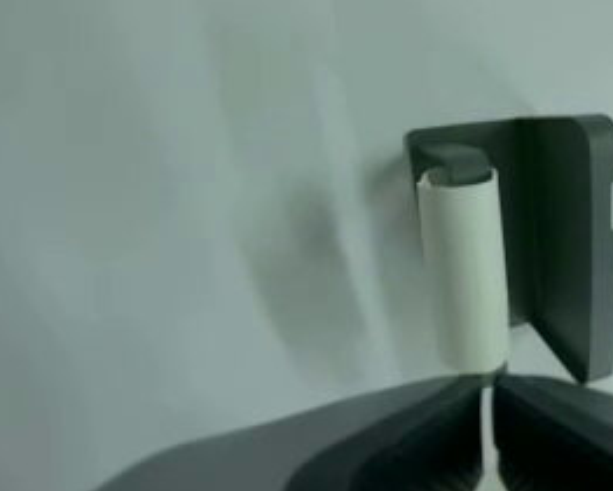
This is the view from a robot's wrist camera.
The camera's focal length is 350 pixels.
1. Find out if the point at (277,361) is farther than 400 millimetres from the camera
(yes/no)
no
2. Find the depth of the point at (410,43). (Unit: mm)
185 millimetres
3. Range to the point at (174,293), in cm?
26.9 centimetres
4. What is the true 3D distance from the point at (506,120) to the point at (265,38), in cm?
15.7 centimetres
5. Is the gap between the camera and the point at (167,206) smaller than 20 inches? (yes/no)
yes
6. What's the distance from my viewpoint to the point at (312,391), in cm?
27.6 centimetres
